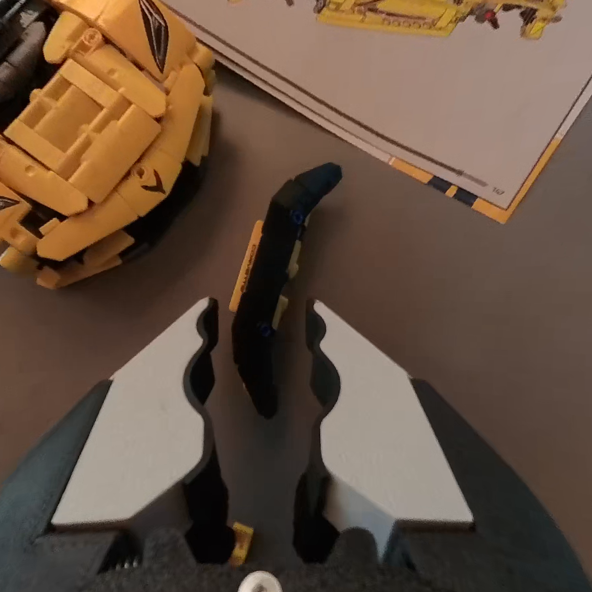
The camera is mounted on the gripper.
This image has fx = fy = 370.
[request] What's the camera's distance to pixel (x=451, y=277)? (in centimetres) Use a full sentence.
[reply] Looking through the camera, pixel (x=451, y=277) is about 16.5 centimetres away.
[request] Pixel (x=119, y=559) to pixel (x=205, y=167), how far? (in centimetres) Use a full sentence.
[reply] The distance from pixel (x=119, y=559) to pixel (x=205, y=167) is 17.0 centimetres.
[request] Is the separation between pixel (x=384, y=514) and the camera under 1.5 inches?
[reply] No.
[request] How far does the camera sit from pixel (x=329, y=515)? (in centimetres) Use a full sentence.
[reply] Pixel (x=329, y=515) sits 7.2 centimetres from the camera.
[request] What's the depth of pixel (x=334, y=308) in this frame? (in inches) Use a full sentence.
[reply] From where the picture was taken, pixel (x=334, y=308) is about 6.4 inches away.
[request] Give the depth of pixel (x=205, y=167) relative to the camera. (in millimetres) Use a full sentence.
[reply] From the viewpoint of this photo, pixel (x=205, y=167) is 186 millimetres away.
